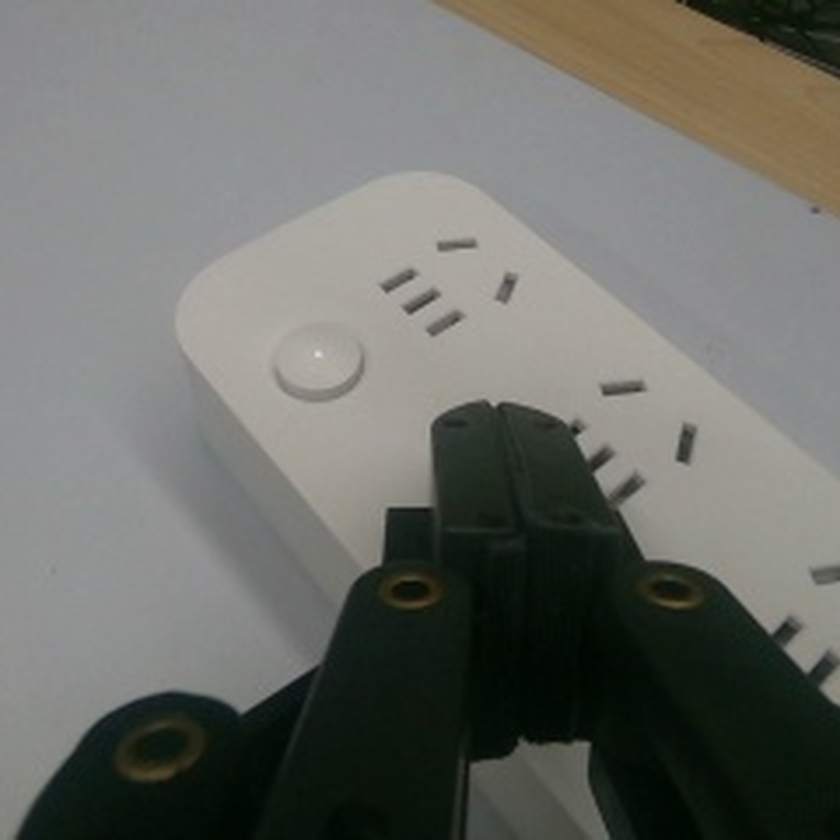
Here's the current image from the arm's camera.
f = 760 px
What's the minimum gripper opening that fits around the round button? Report lengths in inches.
=> roughly 0.6 inches
How far does the round button lie from the point of view of this shot? Report lengths in inches.
=> roughly 5.0 inches
